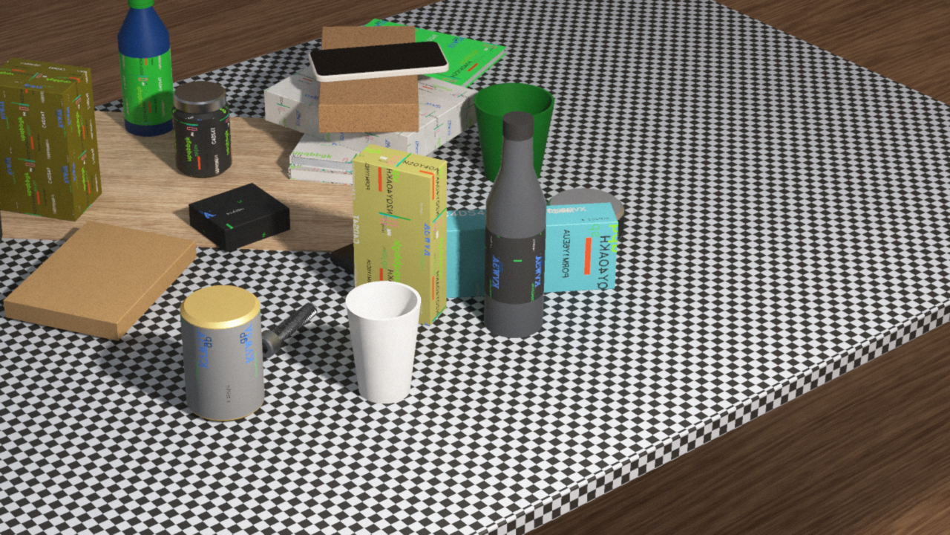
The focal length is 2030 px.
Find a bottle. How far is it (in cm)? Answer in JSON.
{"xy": [515, 236], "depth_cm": 198.2}
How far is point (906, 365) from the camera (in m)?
3.336
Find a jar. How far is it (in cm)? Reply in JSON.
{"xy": [201, 129], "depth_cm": 228.4}
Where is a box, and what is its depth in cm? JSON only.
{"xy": [239, 217], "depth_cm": 218.7}
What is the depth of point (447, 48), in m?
2.618
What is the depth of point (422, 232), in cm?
200.7
